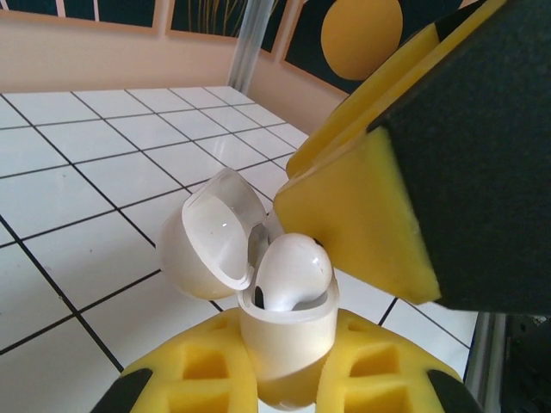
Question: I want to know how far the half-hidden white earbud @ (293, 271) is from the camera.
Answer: ~6.7 cm

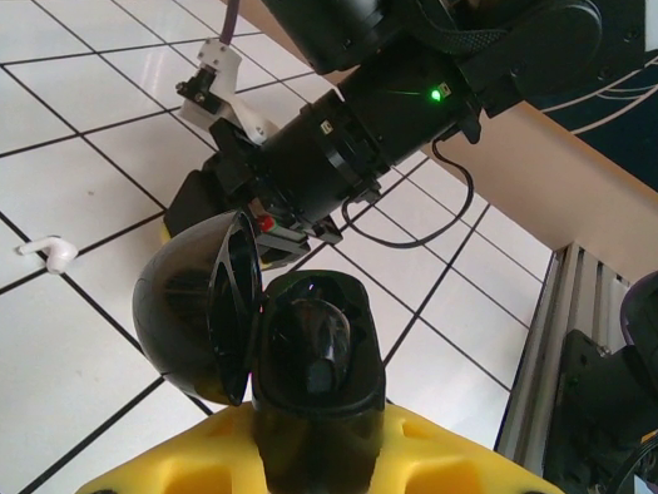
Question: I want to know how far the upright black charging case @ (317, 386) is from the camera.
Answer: ~6.8 cm

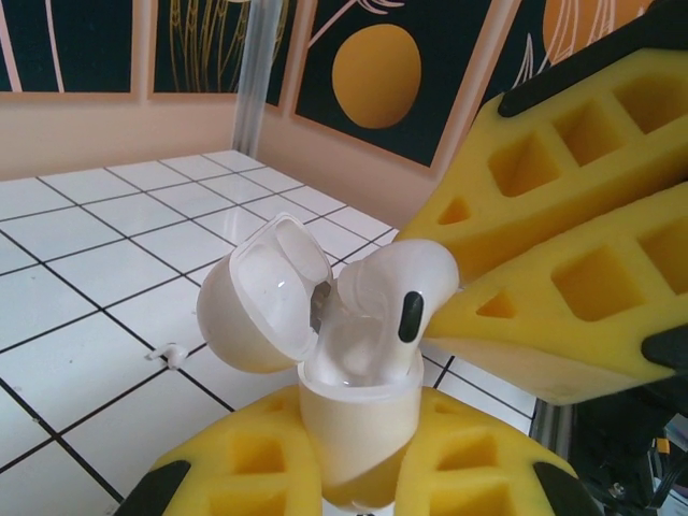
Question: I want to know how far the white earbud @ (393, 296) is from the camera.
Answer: ~7.2 cm

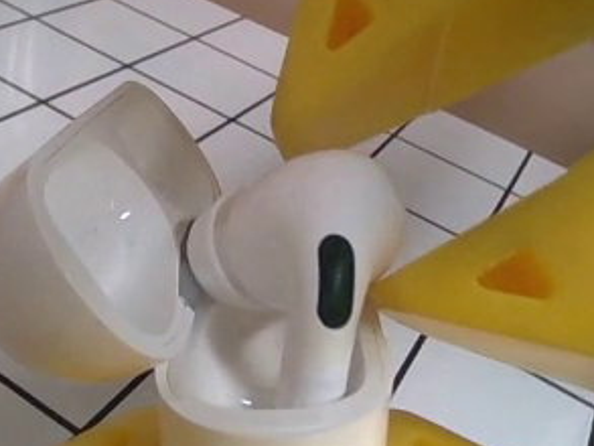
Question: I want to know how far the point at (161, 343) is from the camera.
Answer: ~7.9 cm

